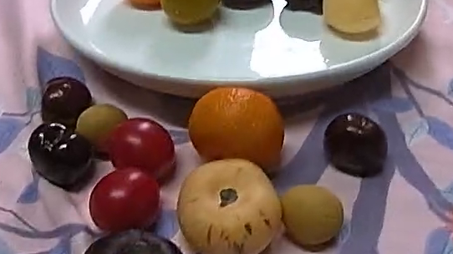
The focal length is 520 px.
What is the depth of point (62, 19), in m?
0.308
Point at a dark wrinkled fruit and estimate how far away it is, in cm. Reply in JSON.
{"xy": [356, 142], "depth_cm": 23.8}
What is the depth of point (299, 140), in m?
0.268
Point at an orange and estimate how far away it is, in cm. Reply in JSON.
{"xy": [235, 123], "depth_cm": 22.9}
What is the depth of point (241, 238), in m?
0.200
